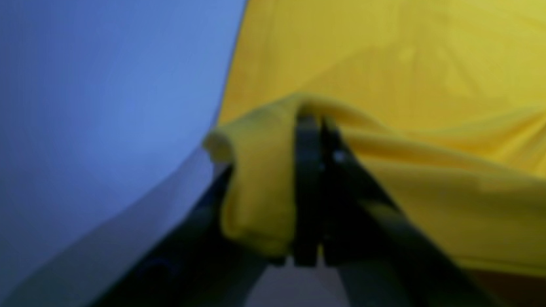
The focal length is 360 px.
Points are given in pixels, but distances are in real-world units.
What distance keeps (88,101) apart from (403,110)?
216 mm

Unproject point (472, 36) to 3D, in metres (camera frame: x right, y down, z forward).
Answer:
(0.182, -0.107, 0.312)

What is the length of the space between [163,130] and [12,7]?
0.122 m

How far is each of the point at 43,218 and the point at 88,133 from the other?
0.173 feet

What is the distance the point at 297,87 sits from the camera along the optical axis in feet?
0.853

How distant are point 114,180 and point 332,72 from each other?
16.5 centimetres

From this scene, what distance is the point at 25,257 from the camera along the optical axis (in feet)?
0.634

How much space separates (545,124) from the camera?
0.297 meters

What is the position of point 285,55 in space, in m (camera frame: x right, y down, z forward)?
(0.010, -0.073, 0.267)

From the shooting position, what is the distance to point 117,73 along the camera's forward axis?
0.777 feet

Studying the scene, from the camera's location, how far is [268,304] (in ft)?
0.666

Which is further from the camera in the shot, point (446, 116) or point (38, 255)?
point (446, 116)

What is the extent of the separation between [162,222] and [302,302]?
93mm

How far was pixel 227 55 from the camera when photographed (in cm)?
26.0

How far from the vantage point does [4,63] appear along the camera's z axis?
223 mm

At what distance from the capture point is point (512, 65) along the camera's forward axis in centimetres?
31.4

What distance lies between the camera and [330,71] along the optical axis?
26.7 centimetres

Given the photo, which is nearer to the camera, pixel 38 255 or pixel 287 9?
pixel 38 255

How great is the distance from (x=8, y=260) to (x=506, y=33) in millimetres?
419

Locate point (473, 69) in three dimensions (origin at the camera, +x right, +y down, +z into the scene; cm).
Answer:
(17.7, -7.4, 30.0)
